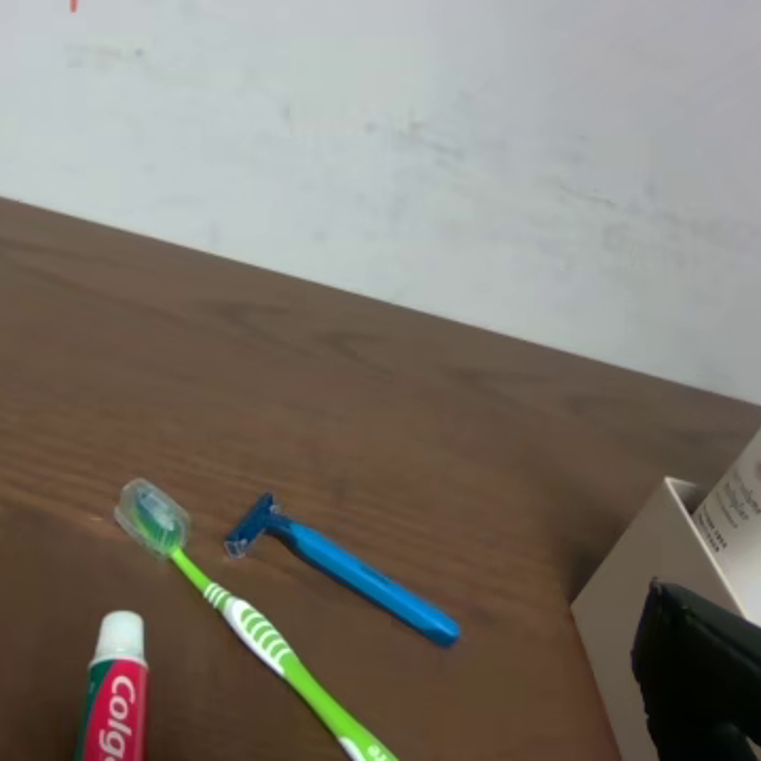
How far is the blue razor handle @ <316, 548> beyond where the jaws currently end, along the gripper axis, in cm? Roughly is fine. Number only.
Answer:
19
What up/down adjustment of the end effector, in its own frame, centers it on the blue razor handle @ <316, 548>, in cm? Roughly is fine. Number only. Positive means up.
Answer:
-14
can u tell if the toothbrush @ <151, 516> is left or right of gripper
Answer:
left
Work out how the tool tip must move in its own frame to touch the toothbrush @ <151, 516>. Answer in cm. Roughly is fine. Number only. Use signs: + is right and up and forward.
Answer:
-7, -12, 18
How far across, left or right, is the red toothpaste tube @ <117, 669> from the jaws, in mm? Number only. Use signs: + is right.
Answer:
-62
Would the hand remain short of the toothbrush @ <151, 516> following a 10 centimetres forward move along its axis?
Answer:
yes
